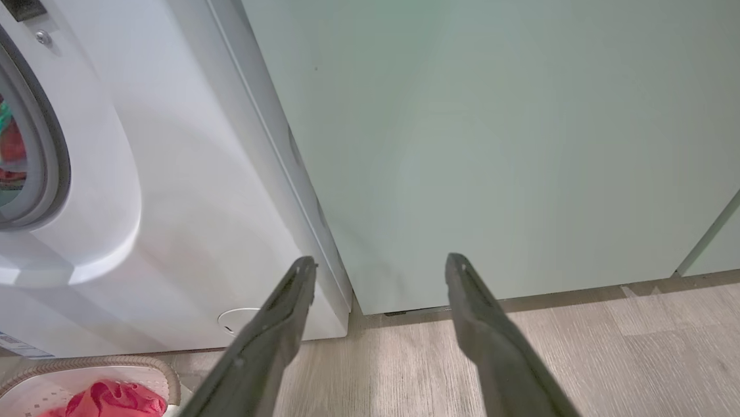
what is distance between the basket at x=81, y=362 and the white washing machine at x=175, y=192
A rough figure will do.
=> approximately 12 inches
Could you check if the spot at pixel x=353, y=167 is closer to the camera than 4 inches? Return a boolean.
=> false
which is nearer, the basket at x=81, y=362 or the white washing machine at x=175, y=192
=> the white washing machine
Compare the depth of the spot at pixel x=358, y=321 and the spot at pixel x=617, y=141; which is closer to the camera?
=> the spot at pixel x=617, y=141
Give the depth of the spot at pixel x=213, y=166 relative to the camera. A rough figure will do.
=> approximately 10 inches
